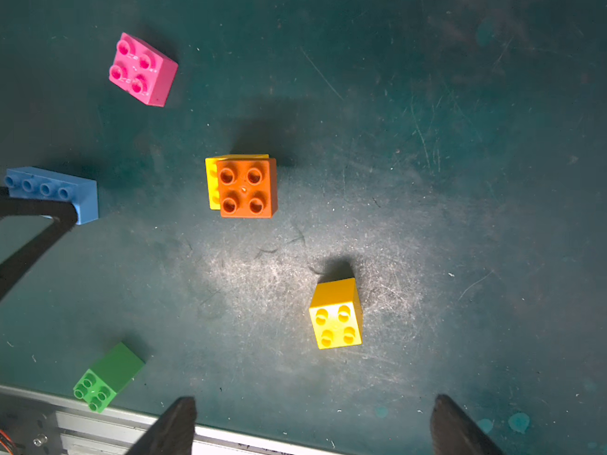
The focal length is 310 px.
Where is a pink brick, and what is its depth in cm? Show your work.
Pixel: (143, 69)
Edges: (131, 94), (153, 48)
Apparent size = √((153 - 131)² + (94 - 48)²) = 51 px
True size ≈ 3.3 cm
Distance = focal length × true size / apparent size = 310 × 3.3 / 51 = 20.1 cm
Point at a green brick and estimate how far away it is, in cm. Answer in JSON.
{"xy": [107, 377], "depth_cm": 28.0}
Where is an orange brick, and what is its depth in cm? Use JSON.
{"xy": [247, 187], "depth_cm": 18.6}
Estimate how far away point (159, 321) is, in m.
0.295
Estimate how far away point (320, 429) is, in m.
0.299
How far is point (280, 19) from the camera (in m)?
0.212
